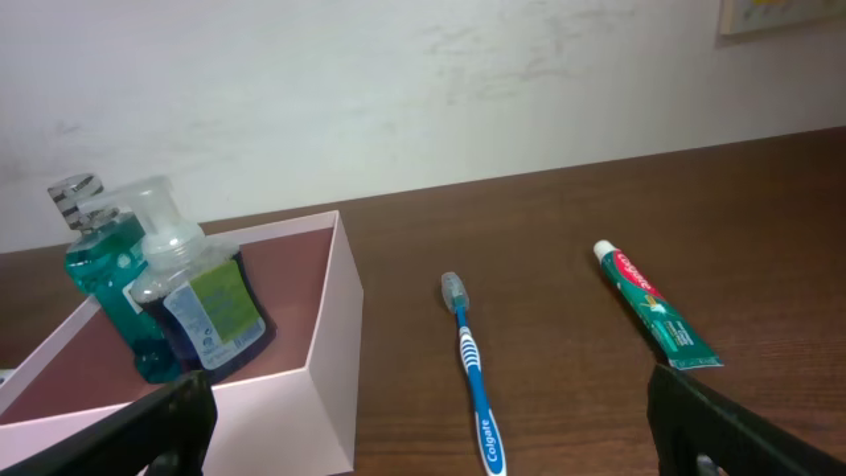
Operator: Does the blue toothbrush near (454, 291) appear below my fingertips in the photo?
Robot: no
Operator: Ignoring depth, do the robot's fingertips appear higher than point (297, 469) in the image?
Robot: yes
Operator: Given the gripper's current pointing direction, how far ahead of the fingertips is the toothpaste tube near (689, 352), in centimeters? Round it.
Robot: 15 centimeters
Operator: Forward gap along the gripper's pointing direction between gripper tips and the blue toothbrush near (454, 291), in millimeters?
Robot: 246 millimeters
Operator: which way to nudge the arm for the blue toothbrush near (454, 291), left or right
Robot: right
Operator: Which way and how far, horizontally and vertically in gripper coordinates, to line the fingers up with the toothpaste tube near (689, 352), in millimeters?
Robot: 178 millimeters to the right, 116 millimeters down
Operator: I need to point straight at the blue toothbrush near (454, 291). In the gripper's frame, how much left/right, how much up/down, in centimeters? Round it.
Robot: 3 centimeters to the right, 13 centimeters down
